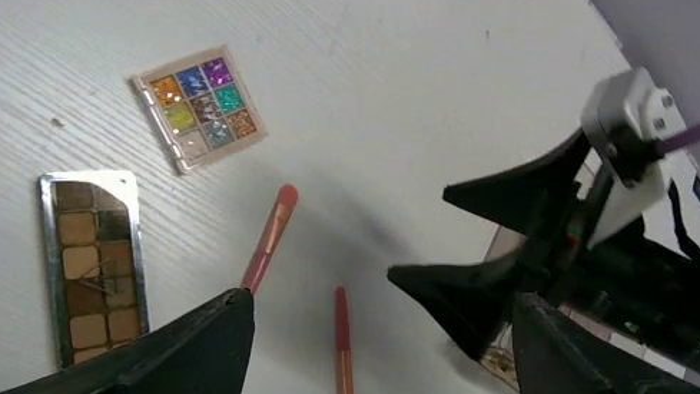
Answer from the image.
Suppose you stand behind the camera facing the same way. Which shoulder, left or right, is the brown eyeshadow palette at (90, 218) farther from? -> right
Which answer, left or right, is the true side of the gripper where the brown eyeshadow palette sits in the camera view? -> left
